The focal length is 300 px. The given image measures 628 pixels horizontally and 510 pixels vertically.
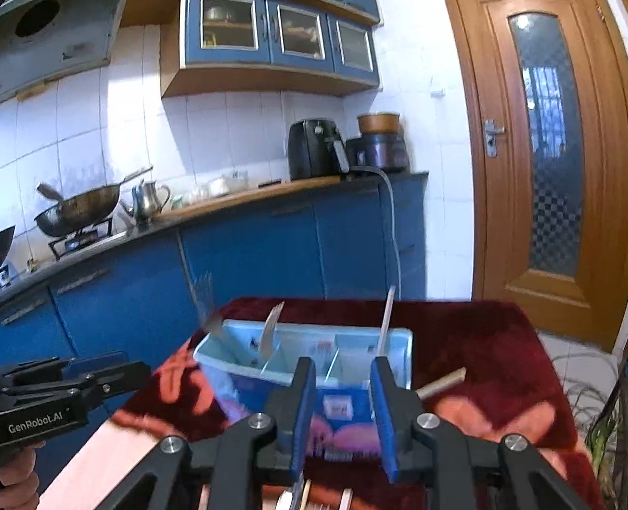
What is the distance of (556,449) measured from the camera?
16.8 cm

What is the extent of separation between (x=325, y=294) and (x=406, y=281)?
0.582 meters

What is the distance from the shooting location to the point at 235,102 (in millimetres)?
1266

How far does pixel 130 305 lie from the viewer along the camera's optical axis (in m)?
0.644

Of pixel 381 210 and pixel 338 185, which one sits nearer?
pixel 338 185

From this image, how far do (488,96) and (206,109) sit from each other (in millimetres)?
1293

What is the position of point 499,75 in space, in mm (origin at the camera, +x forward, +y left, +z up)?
(982, -817, 877)

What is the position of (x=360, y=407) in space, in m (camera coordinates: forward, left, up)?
(0.191, -0.032, -0.110)

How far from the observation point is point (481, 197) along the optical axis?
1.258m

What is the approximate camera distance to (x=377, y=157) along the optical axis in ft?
4.500

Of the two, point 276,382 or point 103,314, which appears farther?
point 103,314

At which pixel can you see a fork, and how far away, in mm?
(270, 330), 261 mm

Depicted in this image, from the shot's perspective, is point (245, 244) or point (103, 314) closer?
point (103, 314)

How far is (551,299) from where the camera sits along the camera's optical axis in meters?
1.062

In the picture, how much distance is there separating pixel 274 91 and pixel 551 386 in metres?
1.617

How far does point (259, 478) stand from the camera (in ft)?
0.196

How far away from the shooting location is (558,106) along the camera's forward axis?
0.830 m

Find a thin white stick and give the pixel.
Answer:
(387, 316)

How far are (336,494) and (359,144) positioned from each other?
1.459m
